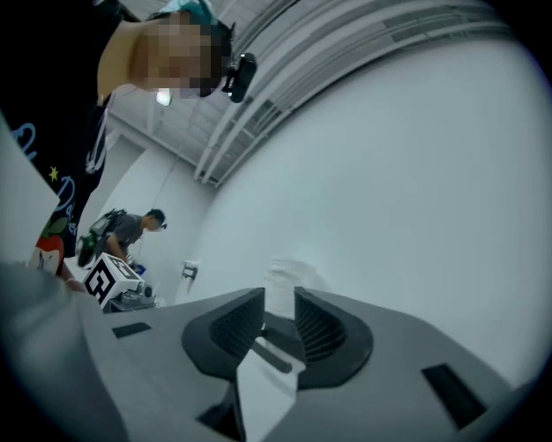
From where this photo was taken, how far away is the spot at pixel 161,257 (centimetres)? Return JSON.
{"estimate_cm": 166.5}
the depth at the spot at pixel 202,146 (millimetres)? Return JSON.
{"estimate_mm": 2045}
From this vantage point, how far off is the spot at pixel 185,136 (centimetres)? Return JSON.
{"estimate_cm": 188.8}
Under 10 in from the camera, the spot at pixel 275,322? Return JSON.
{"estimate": true}
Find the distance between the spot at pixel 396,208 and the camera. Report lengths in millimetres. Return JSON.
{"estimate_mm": 204}
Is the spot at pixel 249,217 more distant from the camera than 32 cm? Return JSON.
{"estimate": true}
